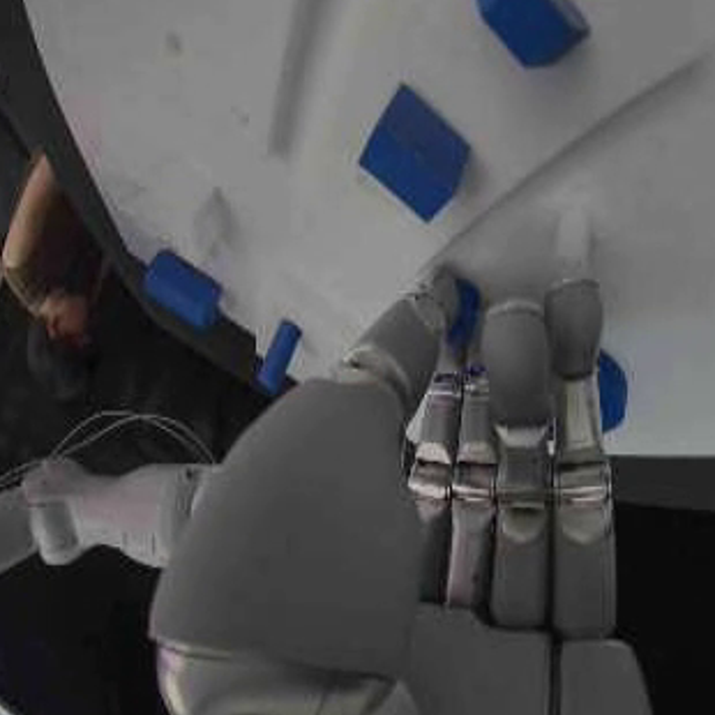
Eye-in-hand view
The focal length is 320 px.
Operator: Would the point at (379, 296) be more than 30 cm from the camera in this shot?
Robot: no
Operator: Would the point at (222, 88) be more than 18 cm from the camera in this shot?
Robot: no
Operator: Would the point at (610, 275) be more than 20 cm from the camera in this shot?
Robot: no
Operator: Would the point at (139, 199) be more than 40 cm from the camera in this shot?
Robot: no
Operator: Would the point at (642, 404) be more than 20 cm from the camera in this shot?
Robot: no
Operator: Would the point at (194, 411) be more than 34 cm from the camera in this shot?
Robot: yes
